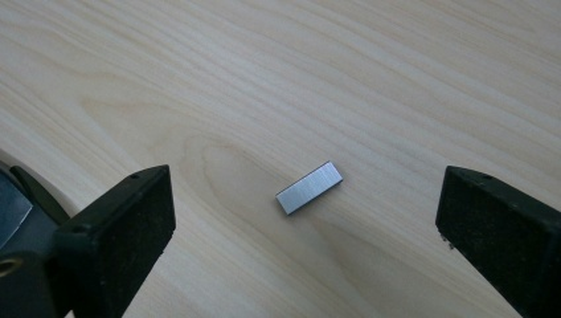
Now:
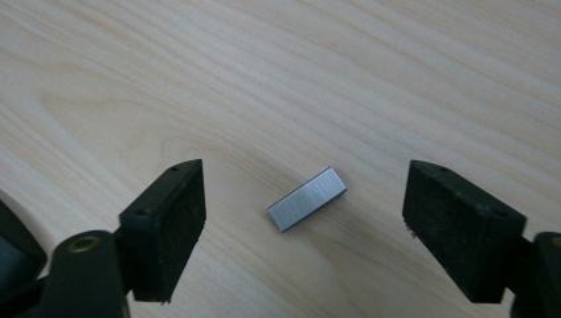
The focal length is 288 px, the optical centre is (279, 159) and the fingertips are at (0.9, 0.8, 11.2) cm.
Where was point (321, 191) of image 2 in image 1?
[320, 181]
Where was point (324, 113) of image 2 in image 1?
[324, 117]
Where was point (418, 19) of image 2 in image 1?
[404, 42]
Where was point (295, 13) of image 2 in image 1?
[301, 35]
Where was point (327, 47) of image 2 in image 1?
[327, 63]
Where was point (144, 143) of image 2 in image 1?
[170, 141]
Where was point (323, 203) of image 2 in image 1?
[322, 191]
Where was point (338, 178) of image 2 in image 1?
[335, 170]
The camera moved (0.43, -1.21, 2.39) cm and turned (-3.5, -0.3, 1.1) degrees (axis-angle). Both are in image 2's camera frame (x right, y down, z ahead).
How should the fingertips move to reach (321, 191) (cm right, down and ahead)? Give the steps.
Same point in image 1: (320, 181)
Lens distortion: small
With the camera's turn undone = (320, 181) rotated by (3.5, 0.3, -1.1) degrees = (322, 163)
Disparity in y = 163 - 191 = -28 px
Pixels from centre = 163 - 159 = 4 px
Depth = (focal length * move down - pixels from centre * move ahead) / disparity = (288 * (-1.21) - 4 * 2.39) / (-28) = (-348.48 - 9.56) / (-28) = -358.04 / (-28) = 12.8 cm
Right of the camera = (x - centre x) * depth / focal length = (321 - 279) * 12.8 / 288 = 1.9 cm
Down from the camera = (y - centre y) * depth / focal length = (191 - 159) * 12.8 / 288 = 1.4 cm
Offset = (right, down, depth) - fingertips = (1.9, 1.4, 12.8) - (0.9, 0.8, 11.2) = (1.0, 0.6, 1.6) cm
Between the fingers? maybe
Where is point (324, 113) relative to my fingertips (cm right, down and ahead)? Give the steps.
Same point in image 1: (324, 117)
Lens distortion: small
With the camera's turn undone = (324, 117) rotated by (3.5, 0.3, -1.1) degrees = (325, 98)
Disparity in y = 98 - 113 = -15 px
Pixels from centre = 98 - 159 = -61 px
Depth = (focal length * move down - pixels from centre * move ahead) / disparity = (288 * (-1.21) - (-61) * 2.39) / (-15) = (-348.48 - (-145.79)) / (-15) = -202.69 / (-15) = 13.5 cm
Right of the camera = (x - centre x) * depth / focal length = (324 - 279) * 13.5 / 288 = 2.1 cm
Down from the camera = (y - centre y) * depth / focal length = (113 - 159) * 13.5 / 288 = -2.2 cm
Offset = (right, down, depth) - fingertips = (2.1, -2.2, 13.5) - (0.9, 0.8, 11.2) = (1.2, -3.0, 2.3) cm
Between the fingers? no
